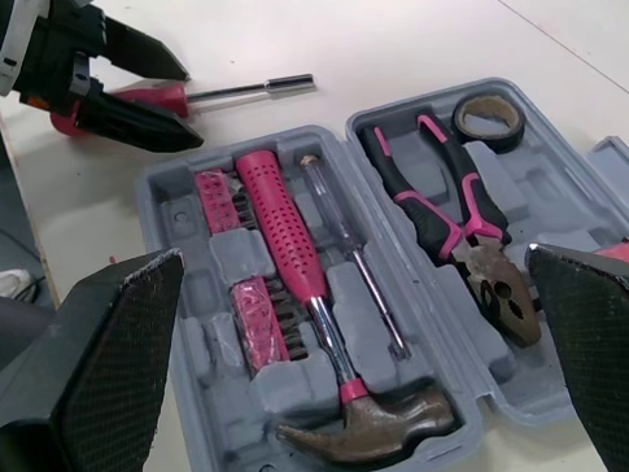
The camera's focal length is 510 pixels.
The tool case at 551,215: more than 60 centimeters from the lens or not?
no
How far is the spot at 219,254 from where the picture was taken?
25.9 centimeters
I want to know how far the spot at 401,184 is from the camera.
28.2 centimeters
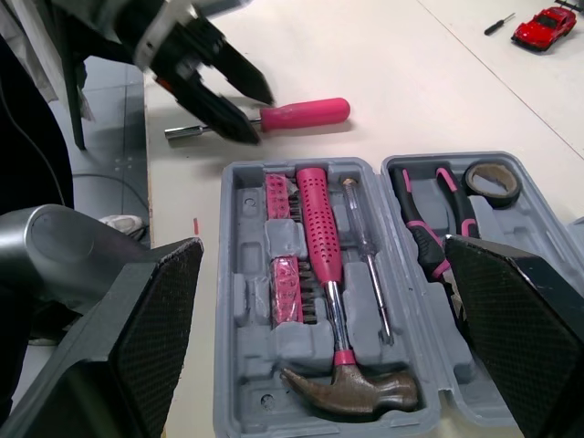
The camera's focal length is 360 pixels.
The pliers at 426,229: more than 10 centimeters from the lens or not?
yes
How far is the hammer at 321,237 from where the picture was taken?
24.6 centimeters
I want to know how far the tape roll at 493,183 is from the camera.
28.6 centimeters
